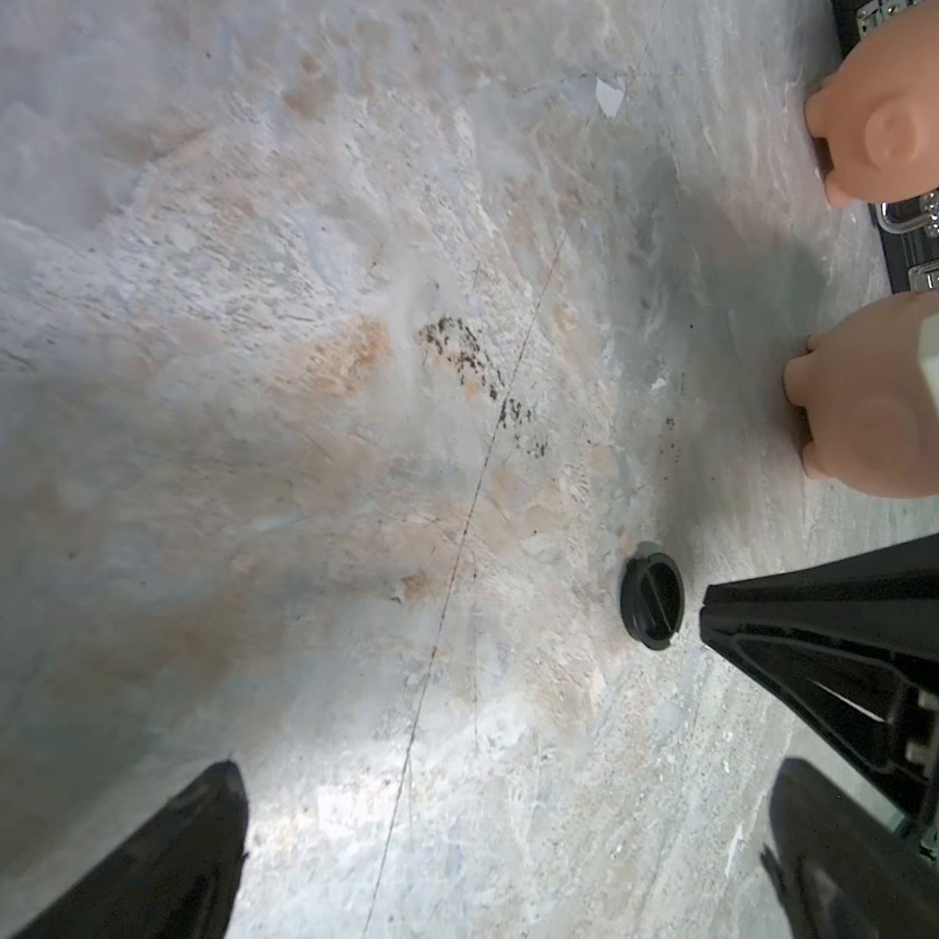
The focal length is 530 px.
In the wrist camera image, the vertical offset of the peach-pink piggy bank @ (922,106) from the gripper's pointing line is 133 millimeters up.
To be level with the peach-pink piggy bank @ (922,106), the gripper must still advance 313 millimeters.
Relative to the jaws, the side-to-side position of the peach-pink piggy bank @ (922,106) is 249 millimeters to the right.
